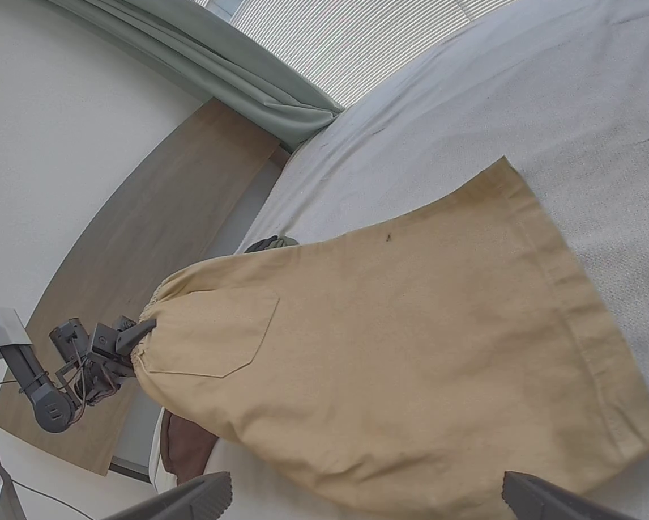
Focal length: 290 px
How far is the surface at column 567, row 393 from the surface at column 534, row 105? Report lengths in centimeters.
Approx. 31.3cm.
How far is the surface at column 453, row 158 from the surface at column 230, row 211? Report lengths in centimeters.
Approx. 99.9cm.
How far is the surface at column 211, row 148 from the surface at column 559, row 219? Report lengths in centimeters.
Approx. 130.6cm.
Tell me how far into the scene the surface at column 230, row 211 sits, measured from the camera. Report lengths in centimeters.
Approx. 117.7cm.
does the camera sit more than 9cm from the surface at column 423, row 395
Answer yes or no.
Yes.
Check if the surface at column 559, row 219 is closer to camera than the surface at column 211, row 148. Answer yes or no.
Yes.
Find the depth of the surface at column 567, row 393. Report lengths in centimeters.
Approx. 10.6cm.
